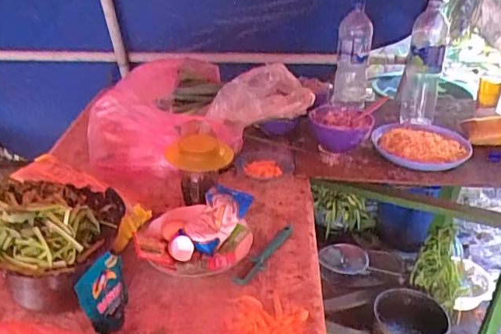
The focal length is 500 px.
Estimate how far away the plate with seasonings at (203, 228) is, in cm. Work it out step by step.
Edge pixels: (139, 257), (253, 196)
Actual size: about 22.2 cm
Size in the image = sqrt((253 - 139)^2 + (257 - 196)^2) = 129 px
Distance = focal length * actual size / size in the image = 500 * 22.2 / 129 = 86.0 cm
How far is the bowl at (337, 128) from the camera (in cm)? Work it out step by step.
Edge pixels: (309, 122), (374, 122)
Actual size: about 15.8 cm
Size in the image = 374 - 309 = 65 px
Distance = focal length * actual size / size in the image = 500 * 15.8 / 65 = 121.5 cm
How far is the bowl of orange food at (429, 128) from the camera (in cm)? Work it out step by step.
Edge pixels: (372, 143), (473, 151)
Actual size: about 24.1 cm
Size in the image = sqrt((473 - 372)^2 + (151 - 143)^2) = 101 px
Distance = focal length * actual size / size in the image = 500 * 24.1 / 101 = 119.3 cm
